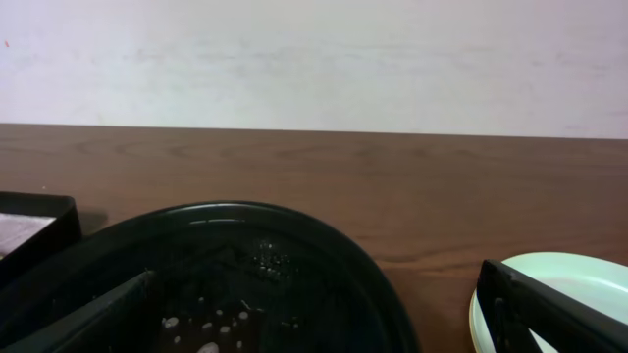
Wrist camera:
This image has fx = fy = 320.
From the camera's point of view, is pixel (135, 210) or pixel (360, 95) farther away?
That's pixel (360, 95).
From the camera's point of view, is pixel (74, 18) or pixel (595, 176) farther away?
That's pixel (74, 18).
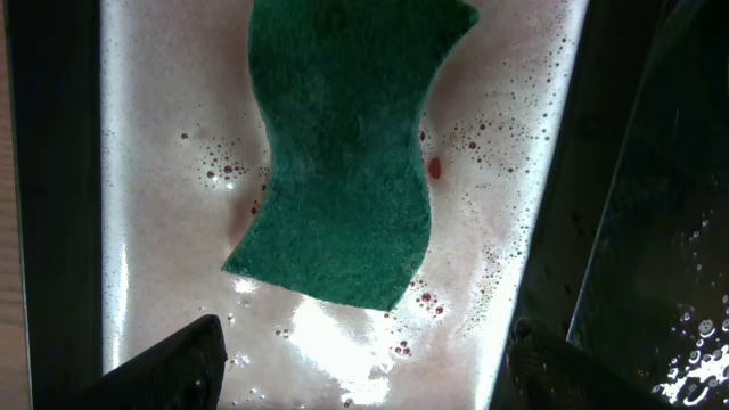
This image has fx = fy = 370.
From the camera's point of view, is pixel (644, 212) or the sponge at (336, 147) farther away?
That's pixel (644, 212).
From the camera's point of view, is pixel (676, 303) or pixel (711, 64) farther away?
That's pixel (676, 303).
